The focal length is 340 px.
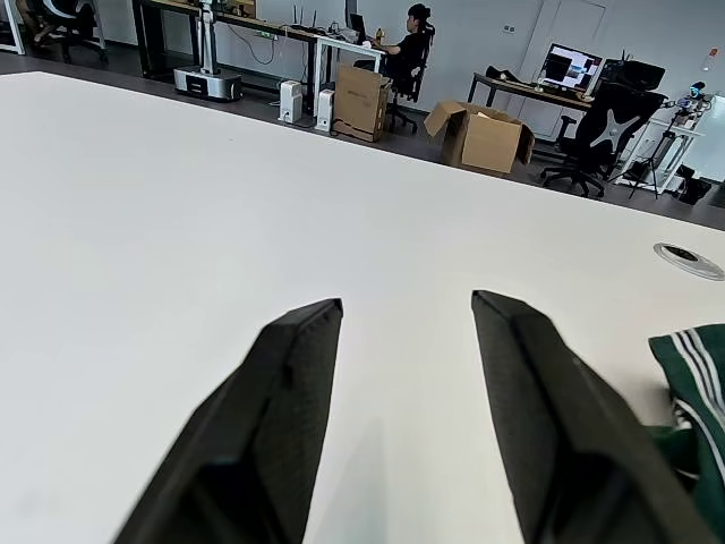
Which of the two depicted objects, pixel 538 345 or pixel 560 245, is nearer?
pixel 538 345

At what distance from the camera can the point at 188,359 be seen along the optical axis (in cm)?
16.4

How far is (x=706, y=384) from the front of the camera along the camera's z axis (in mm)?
177

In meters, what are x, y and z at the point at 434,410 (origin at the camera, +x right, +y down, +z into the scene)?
(0.030, 0.059, 0.168)

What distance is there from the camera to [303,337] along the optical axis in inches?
2.80

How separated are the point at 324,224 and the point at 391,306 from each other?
11.7 cm

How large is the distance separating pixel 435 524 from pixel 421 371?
75 millimetres

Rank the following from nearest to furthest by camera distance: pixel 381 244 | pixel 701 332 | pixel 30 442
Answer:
pixel 30 442, pixel 701 332, pixel 381 244

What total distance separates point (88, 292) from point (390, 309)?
0.565ft

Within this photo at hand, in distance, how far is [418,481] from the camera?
0.452ft

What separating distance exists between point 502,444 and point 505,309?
0.100 ft

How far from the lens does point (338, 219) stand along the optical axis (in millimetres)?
325

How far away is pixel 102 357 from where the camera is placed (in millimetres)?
157

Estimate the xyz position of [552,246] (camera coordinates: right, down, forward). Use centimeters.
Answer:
(19.7, -4.8, 37.7)

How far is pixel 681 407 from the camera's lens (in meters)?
0.172

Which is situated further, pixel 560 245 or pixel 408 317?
pixel 560 245

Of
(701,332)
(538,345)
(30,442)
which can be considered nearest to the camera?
(538,345)

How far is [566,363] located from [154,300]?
203 mm

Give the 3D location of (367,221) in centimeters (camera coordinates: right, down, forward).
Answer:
(-0.5, -6.8, 33.6)

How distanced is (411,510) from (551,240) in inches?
13.79

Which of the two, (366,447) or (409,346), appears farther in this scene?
(409,346)

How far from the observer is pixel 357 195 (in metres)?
0.380

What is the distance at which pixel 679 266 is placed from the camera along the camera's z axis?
402 millimetres
